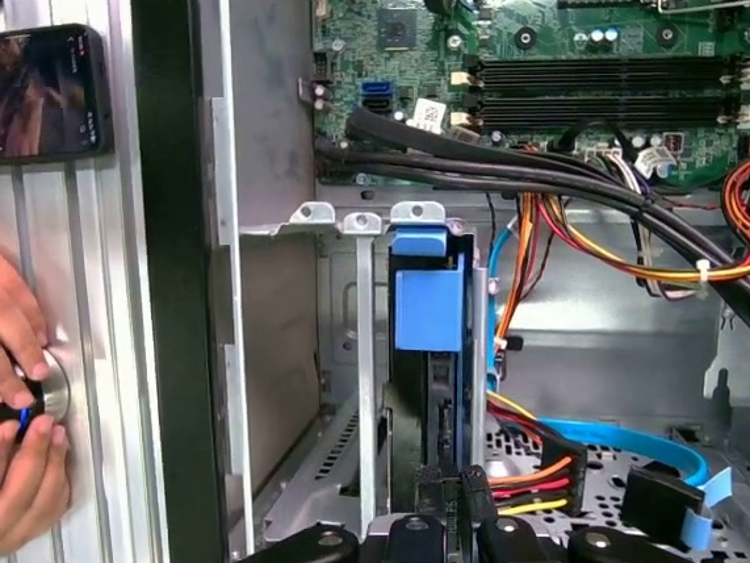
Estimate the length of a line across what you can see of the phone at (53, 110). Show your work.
Physical size ≈ 8.1 cm
Edges: (48, 26), (57, 160)
Apparent size = √((57 − 48)² + (160 − 26)²) = 134 px
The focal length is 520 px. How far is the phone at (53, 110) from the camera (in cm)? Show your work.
Depth = focal length × physical size ÷ apparent size = 520 × 8.1 ÷ 134 = 31.4 cm
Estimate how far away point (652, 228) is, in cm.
23.1
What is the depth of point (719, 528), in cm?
23.3
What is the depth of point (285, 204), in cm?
27.1
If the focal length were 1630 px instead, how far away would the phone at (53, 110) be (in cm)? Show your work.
Depth = focal length × physical size ÷ apparent size = 1630 × 8.1 ÷ 134 = 98.5 cm
